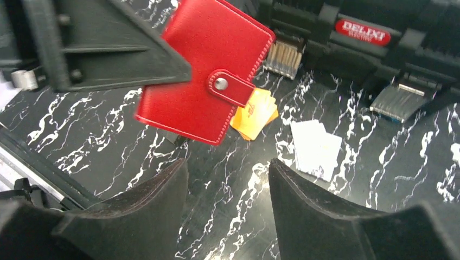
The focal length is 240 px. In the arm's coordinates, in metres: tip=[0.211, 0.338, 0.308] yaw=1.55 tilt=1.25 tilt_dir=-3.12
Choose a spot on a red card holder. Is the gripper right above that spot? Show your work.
Red card holder: pixel (221, 40)
Going straight down, the gripper lands at: (246, 202)
Error right in the picture ~ -0.003 m
Error up in the picture ~ 0.088 m
Picture right, in the arm's axes = (cos(yaw), sin(yaw)) = (cos(1.55), sin(1.55)) = (0.021, 1.000)
Picture up, in the arm's axes = (-sin(yaw), cos(yaw)) = (-1.000, 0.021)
Move = error right * picture right + error up * picture up = -0.003 * (0.021, 1.000) + 0.088 * (-1.000, 0.021) = (-0.088, -0.001) m
Goal = tip + move = (0.211, 0.338) + (-0.088, -0.001) = (0.123, 0.337) m
Length of the move = sqrt((-0.088)**2 + (-0.001)**2) = 0.088 m
Lined up (within 0.02 m)? 0.088 >= 0.02, so no
